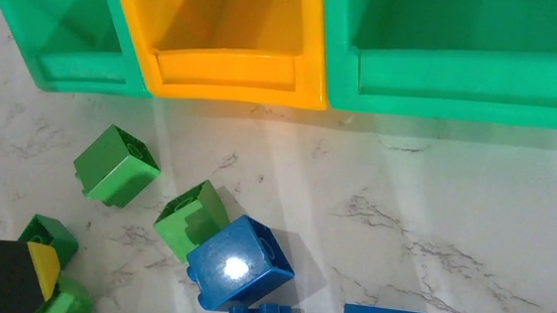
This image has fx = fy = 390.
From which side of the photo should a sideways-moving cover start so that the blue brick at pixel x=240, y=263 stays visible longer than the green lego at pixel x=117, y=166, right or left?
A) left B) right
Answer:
A)
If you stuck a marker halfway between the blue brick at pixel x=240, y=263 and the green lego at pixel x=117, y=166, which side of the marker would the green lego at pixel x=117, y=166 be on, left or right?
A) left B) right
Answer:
A)
